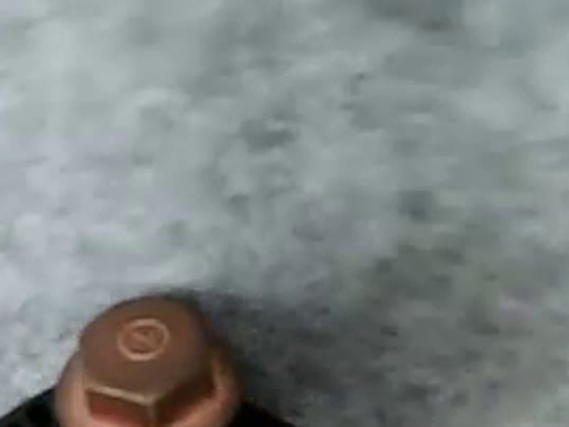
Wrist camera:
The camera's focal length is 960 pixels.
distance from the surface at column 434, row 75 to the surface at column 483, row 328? 3.1 centimetres.
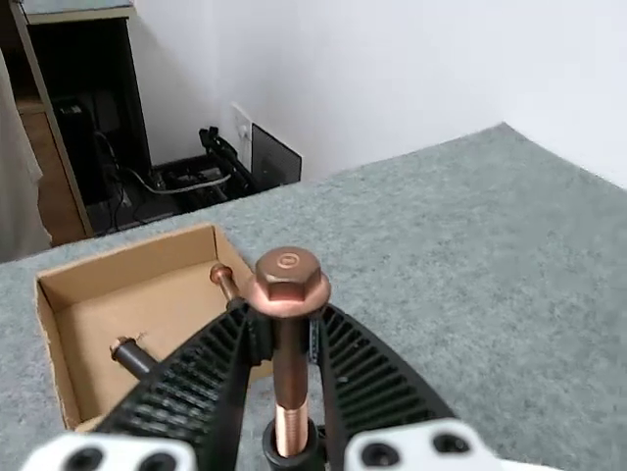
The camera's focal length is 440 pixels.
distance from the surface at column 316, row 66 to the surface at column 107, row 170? 91.2 centimetres.
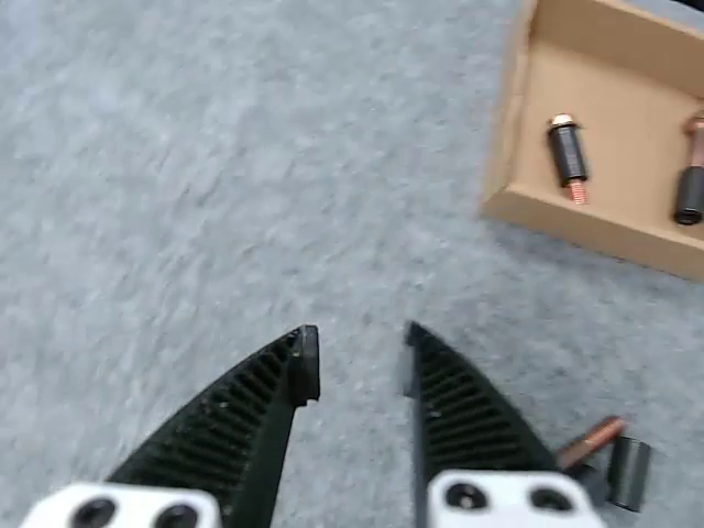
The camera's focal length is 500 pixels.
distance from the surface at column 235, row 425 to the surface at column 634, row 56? 33.4 centimetres.
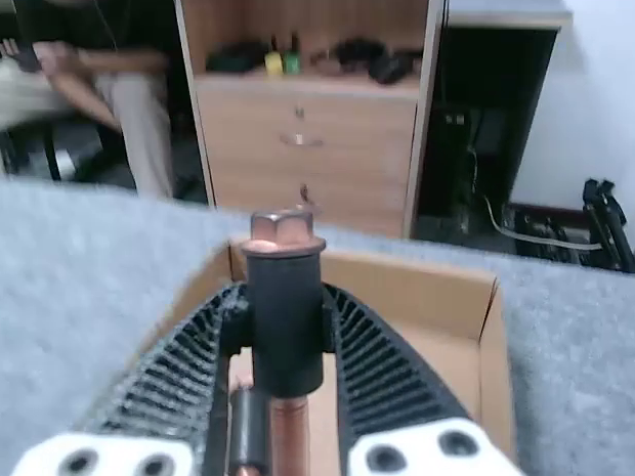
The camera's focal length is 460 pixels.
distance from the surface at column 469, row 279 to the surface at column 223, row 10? 114.2 centimetres.
